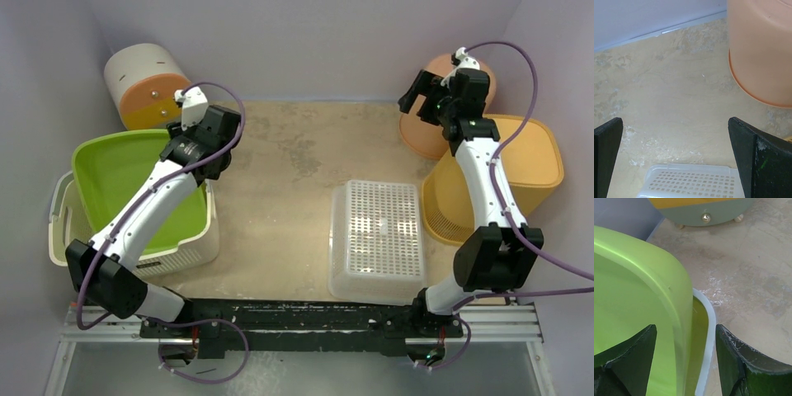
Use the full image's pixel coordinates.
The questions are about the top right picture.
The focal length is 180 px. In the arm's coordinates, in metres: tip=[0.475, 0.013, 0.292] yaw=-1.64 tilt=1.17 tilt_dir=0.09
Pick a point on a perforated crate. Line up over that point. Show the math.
Perforated crate: pixel (692, 181)
Where the gripper would land: (719, 136)
Offset right in the image: about -0.055 m
Offset up in the image: about -0.093 m
Image right, in the arm's axes = (cos(yaw), sin(yaw)) = (cos(-1.64), sin(-1.64)) = (-0.069, -0.998)
Image up, in the arm's axes = (-sin(yaw), cos(yaw)) = (0.998, -0.069)
Move = offset right * image right + offset up * image up = -0.055 * (-0.069, -0.998) + (-0.093) * (0.998, -0.069) = (-0.089, 0.061) m
Goal = tip + move = (0.475, 0.013) + (-0.089, 0.061) = (0.386, 0.074) m
Length of the move = sqrt((-0.089)^2 + 0.061^2) = 0.108 m
Lined up before moving (within 0.02 m)? 0.108 >= 0.02, so no
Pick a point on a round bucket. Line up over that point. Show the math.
Round bucket: pixel (787, 53)
Where the gripper would land: (719, 136)
Offset right in the image: about 0.103 m
Offset up in the image: about 0.068 m
Image right, in the arm's axes = (cos(yaw), sin(yaw)) = (cos(-1.64), sin(-1.64)) = (-0.069, -0.998)
Image up, in the arm's axes = (-sin(yaw), cos(yaw)) = (0.998, -0.069)
Move = offset right * image right + offset up * image up = 0.103 * (-0.069, -0.998) + 0.068 * (0.998, -0.069) = (0.061, -0.107) m
Goal = tip + move = (0.475, 0.013) + (0.061, -0.107) = (0.536, -0.094) m
Length of the move = sqrt(0.061^2 + (-0.107)^2) = 0.123 m
Lined up before moving (within 0.02 m)? 0.123 >= 0.02, so no
